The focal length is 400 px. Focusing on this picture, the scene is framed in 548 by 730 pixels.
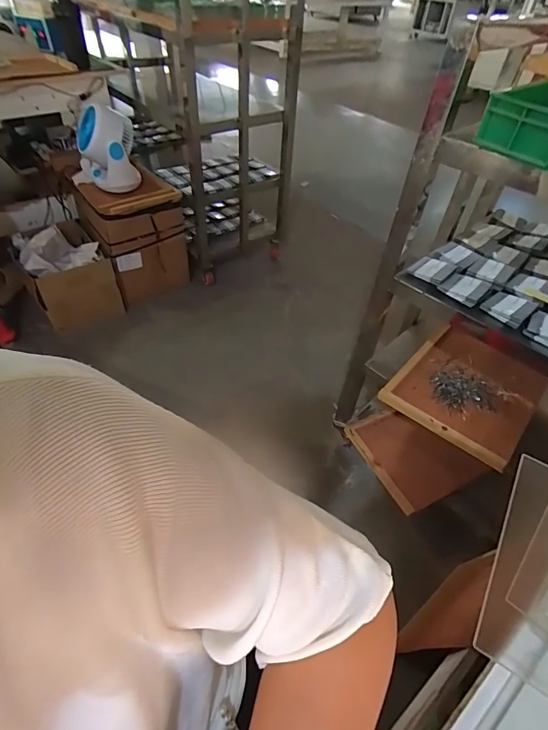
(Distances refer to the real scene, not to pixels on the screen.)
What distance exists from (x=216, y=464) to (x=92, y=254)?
1624mm

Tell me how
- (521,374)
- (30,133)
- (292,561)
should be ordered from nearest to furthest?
(292,561) < (521,374) < (30,133)

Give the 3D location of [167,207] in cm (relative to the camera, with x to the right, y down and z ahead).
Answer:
(-42.8, -63.6, 160.6)

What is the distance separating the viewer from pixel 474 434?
89.1 cm

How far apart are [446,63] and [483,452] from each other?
2.334ft

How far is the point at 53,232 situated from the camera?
163.1cm

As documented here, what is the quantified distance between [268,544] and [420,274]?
76.9cm

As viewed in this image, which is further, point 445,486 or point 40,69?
point 40,69

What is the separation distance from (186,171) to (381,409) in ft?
4.377

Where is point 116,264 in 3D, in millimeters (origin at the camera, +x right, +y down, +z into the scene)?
(-648, -416, 1644)

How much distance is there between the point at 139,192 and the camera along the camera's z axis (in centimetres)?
155.4

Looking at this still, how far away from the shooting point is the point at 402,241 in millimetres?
811

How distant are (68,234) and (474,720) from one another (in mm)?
1995

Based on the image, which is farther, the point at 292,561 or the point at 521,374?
the point at 521,374

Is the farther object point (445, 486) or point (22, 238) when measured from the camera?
point (22, 238)

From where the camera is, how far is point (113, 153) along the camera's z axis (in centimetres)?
146.9

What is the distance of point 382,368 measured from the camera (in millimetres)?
1014

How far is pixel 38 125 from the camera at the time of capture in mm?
1936

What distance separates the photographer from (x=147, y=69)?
2152mm

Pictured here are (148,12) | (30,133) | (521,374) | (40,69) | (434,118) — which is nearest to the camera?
(434,118)

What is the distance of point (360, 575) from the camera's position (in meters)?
0.244

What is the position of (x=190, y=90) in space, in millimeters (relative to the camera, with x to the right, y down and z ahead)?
(-375, -1241, 1801)

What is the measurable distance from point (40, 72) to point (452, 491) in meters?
2.122
